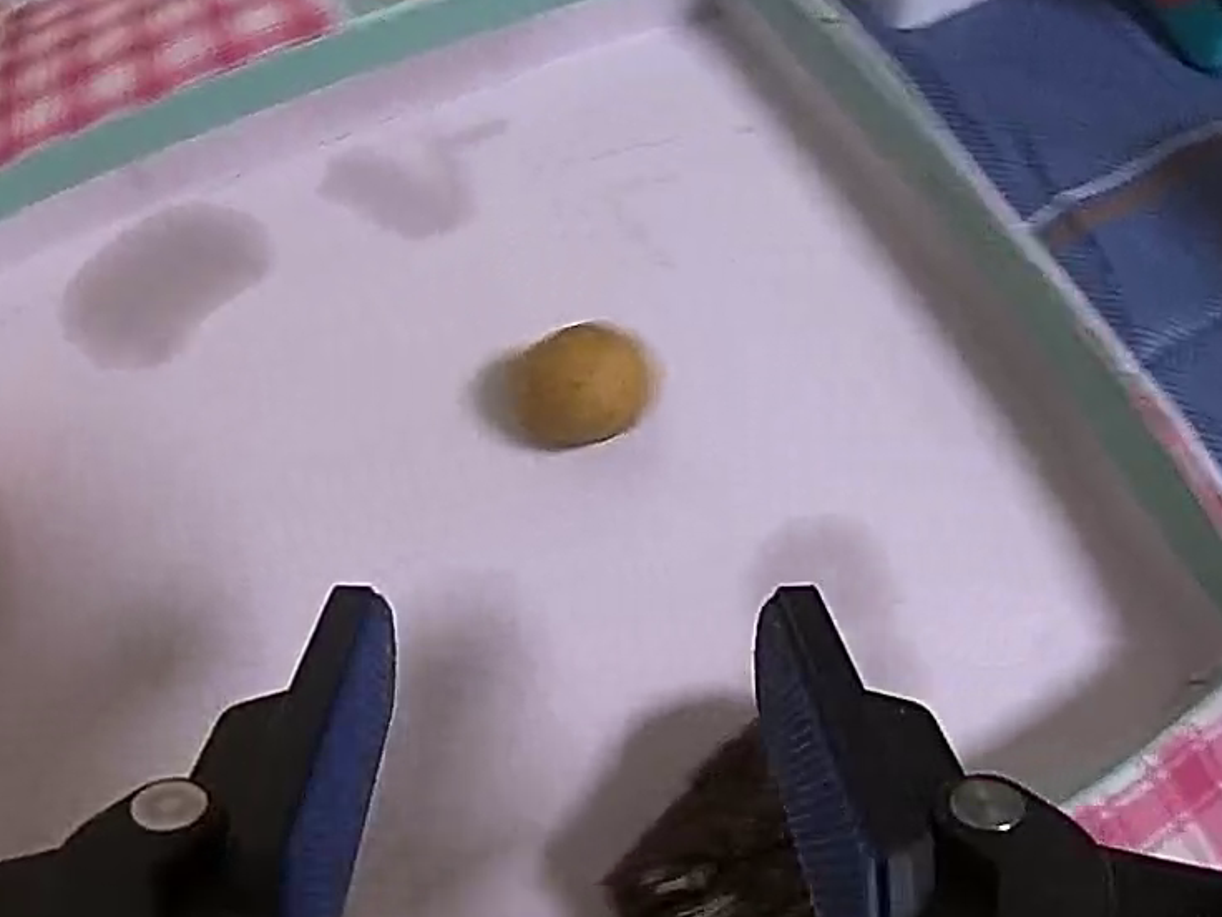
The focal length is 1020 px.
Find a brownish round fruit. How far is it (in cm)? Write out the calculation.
Pixel: (573, 387)
Opposite edges: (512, 406), (652, 364)
Size in pixels = √((652 − 512)² + (406 − 364)²) = 146 px
Actual size ≈ 3.0 cm
Depth = focal length × actual size ÷ size in pixels = 1020 × 3.0 ÷ 146 = 21.0 cm
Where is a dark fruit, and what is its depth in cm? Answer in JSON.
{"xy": [714, 849], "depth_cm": 14.7}
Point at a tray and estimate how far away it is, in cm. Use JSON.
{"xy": [922, 143], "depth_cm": 22.4}
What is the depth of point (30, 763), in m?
0.18
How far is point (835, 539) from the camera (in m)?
0.20
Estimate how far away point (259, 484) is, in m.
0.22
